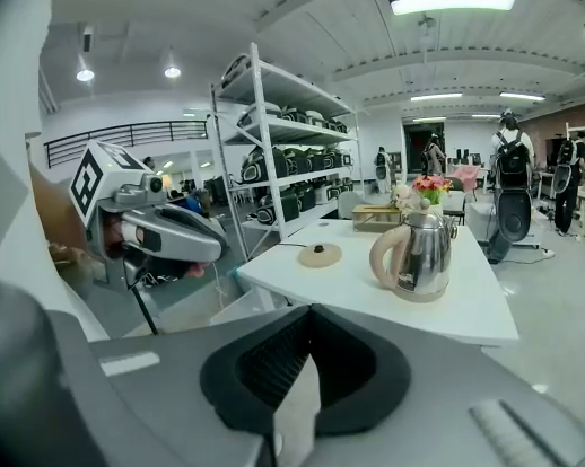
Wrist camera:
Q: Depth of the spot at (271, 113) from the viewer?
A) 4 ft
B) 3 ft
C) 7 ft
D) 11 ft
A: A) 4 ft
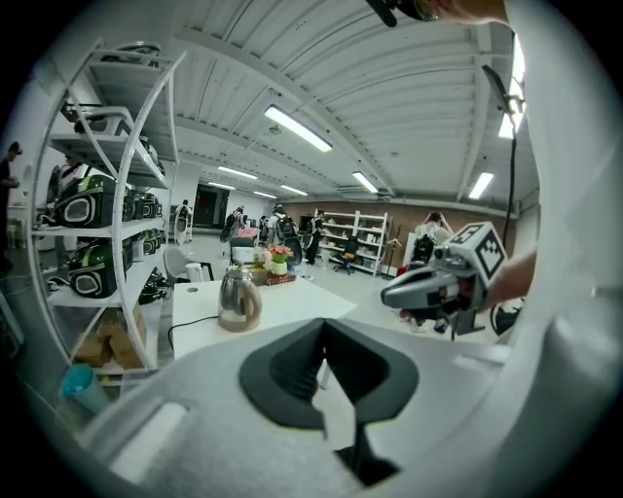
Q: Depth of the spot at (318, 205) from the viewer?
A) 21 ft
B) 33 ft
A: A) 21 ft
